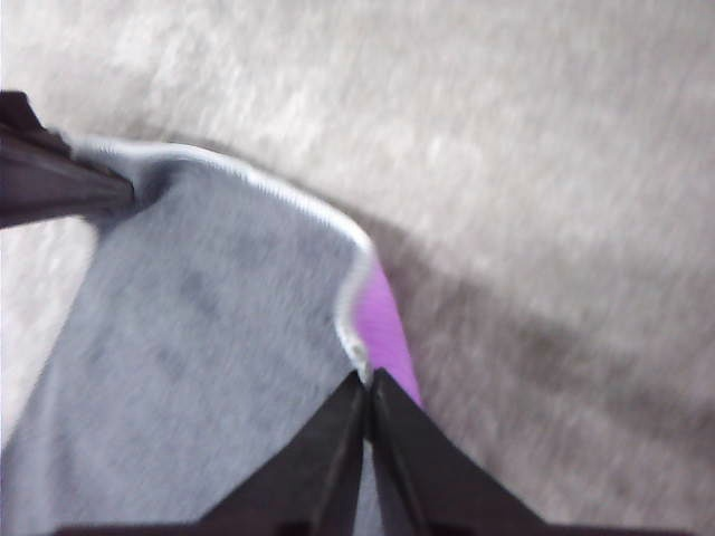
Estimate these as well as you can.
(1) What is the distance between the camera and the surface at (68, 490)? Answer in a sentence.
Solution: The z-distance from the camera to the surface at (68, 490) is 23.1 centimetres.
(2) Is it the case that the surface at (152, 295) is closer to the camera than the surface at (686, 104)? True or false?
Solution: False.
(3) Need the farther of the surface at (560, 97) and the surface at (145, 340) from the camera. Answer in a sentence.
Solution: Of the surface at (560, 97) and the surface at (145, 340), the more distant from the viewpoint is the surface at (145, 340).
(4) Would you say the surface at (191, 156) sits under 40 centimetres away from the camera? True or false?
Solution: True.
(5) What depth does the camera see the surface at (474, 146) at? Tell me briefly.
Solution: The surface at (474, 146) is at a depth of 15.1 centimetres.
